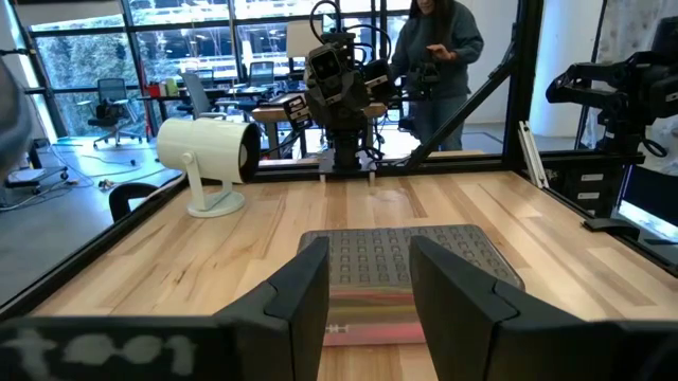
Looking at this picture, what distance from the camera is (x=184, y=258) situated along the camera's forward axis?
1.559 feet

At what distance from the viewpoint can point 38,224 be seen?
2.689m

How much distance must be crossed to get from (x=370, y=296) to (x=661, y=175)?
111.25 inches

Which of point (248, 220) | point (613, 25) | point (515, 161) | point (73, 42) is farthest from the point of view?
point (73, 42)

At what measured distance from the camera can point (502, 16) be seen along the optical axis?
11.404 feet

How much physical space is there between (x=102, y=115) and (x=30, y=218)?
1.993 meters

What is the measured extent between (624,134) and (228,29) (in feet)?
13.745

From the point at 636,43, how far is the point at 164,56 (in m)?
4.540

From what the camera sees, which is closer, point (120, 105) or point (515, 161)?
point (515, 161)

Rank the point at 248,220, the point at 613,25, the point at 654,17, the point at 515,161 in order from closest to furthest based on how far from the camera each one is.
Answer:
the point at 248,220, the point at 515,161, the point at 654,17, the point at 613,25

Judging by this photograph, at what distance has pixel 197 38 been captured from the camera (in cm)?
403.0

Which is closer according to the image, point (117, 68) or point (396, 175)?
point (396, 175)

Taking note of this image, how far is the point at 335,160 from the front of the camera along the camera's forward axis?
0.762 meters

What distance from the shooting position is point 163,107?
3.974 m

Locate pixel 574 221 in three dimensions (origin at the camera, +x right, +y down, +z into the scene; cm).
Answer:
(35.4, 4.2, 51.7)

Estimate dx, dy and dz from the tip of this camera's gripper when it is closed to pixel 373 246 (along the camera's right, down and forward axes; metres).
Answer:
(0.023, 0.035, 0.247)

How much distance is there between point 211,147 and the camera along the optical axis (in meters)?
0.566

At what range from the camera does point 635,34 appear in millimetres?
2297

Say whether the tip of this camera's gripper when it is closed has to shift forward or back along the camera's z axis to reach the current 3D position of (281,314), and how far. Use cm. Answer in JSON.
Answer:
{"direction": "back", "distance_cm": 4.9}

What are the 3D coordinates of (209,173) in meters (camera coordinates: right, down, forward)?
(-0.227, -0.036, 0.588)

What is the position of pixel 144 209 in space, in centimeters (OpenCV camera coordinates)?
(-35.8, 2.7, 62.1)

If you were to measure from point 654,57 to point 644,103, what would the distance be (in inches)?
3.45

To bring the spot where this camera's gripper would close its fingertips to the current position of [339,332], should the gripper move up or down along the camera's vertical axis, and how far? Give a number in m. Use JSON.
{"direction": "down", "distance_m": 0.104}

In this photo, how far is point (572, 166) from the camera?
75.4 centimetres

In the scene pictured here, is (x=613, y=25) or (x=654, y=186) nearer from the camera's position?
(x=654, y=186)

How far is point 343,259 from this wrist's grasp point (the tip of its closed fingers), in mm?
235

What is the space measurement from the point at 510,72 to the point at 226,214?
2.019 feet
